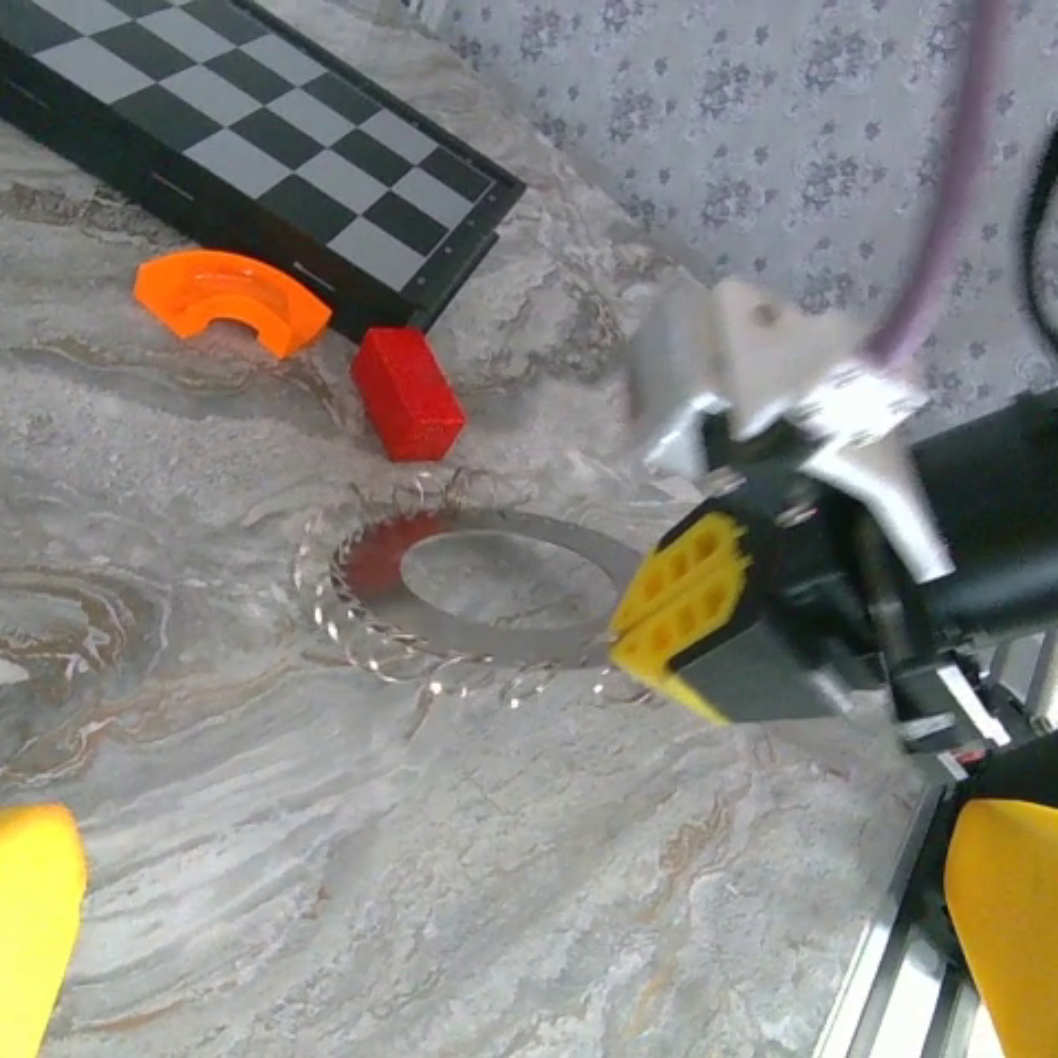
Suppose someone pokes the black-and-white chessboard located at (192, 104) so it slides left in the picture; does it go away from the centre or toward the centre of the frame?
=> away from the centre
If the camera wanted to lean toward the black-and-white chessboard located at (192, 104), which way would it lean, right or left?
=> left
